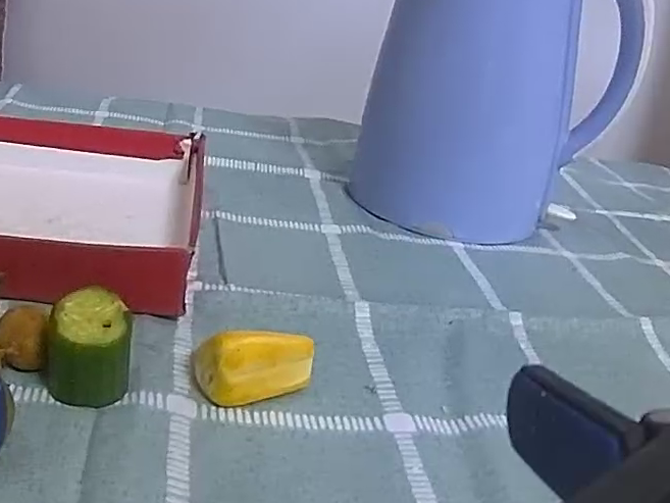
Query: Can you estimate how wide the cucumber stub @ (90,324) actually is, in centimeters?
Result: Approximately 3.2 cm.
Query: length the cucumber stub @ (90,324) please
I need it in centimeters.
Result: Approximately 4.7 cm.
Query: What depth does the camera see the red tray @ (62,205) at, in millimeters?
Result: Approximately 461 mm.
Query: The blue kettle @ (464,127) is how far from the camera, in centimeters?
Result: Approximately 50.0 cm.
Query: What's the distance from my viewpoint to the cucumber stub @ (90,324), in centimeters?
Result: Approximately 28.3 cm.
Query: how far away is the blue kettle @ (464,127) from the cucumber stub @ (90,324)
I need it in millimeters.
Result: Approximately 313 mm.
